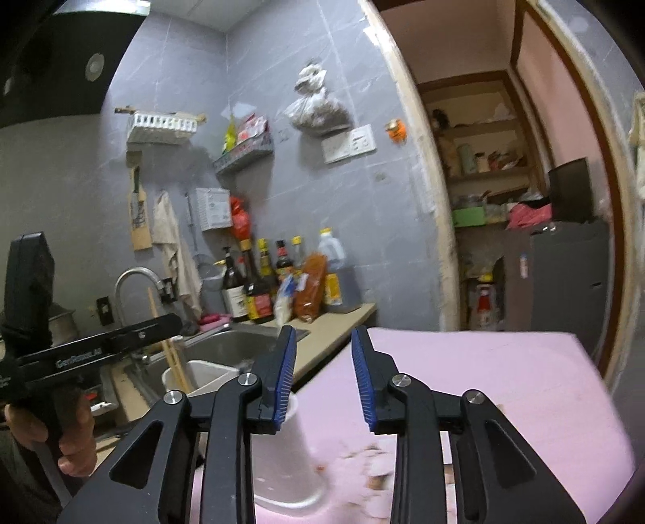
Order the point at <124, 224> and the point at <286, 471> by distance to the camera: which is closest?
The point at <286, 471>.
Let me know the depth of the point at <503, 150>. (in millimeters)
Around 1362 mm.
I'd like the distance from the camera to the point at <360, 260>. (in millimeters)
Around 771 mm.
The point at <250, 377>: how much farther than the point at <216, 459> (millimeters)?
Around 35 mm.
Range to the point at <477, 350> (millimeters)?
Around 348 mm.
